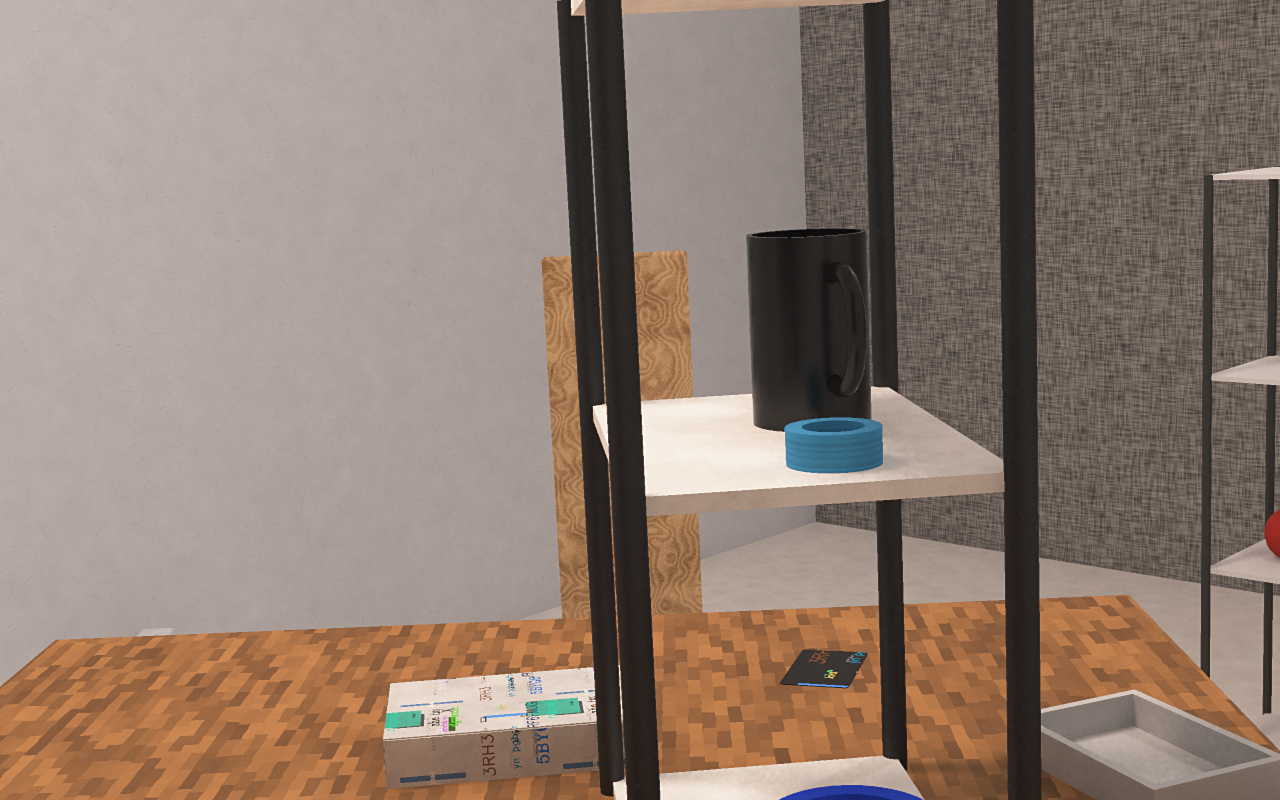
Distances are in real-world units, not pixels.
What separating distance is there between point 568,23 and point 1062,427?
4003 mm

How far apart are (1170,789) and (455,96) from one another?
3.496 m

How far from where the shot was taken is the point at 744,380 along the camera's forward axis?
5171 millimetres

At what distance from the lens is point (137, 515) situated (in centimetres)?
370.0

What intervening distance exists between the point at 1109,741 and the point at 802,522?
4.308 metres

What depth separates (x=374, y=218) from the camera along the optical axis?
4.104 metres

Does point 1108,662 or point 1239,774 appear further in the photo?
point 1108,662

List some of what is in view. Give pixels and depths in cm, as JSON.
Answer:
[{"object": "tray", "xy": [1152, 752], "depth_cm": 111.5}, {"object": "book", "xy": [491, 728], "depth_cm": 113.1}]

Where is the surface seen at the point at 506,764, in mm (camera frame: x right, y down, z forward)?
(-90, 246, 1131)

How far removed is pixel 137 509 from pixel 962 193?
8.313 feet

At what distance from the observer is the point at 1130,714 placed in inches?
45.77

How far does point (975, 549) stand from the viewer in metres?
5.049

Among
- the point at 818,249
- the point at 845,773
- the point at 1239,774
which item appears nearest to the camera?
the point at 818,249

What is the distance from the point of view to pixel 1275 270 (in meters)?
2.155

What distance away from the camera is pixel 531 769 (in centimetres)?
113.4

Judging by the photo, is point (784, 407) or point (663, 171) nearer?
point (784, 407)

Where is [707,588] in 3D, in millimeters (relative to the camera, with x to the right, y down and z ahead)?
(192, 537, 4771)

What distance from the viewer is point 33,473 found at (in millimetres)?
3517
